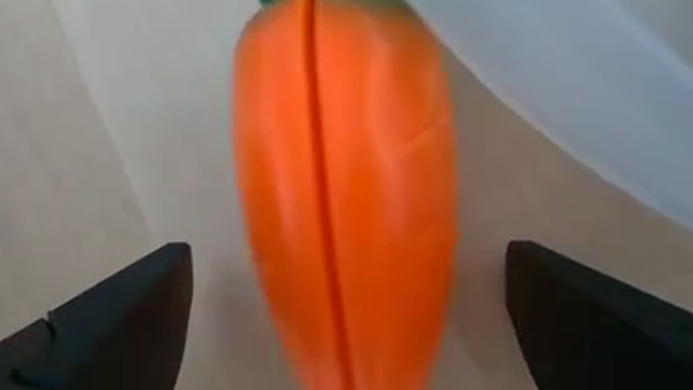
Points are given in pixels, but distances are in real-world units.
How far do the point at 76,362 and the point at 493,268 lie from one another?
0.251 ft

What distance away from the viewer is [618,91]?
11.6 centimetres

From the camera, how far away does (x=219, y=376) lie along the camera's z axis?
0.116 m

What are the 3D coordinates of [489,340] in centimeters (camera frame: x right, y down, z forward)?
(2.6, 2.7, 11.1)

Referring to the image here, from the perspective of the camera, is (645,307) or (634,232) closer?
(645,307)

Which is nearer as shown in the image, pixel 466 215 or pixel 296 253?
pixel 296 253

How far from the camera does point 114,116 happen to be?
0.428 feet

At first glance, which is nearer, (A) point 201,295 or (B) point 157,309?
(B) point 157,309

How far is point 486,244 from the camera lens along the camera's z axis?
114mm

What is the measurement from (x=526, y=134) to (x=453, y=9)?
30 millimetres

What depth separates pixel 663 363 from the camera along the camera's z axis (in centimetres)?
7.2

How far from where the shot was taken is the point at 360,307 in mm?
88

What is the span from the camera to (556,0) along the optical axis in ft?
0.395

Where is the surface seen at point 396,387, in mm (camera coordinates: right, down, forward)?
(7, 30, 92)

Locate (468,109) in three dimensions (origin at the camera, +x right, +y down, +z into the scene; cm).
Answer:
(2.4, -1.7, 12.0)

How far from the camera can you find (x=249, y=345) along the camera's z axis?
0.381 ft

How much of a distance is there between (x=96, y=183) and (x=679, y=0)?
0.127 meters

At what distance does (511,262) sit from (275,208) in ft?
0.151

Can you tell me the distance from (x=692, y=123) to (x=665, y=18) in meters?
0.022

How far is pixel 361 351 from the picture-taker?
8.9 centimetres

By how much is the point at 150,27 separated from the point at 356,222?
0.265 feet
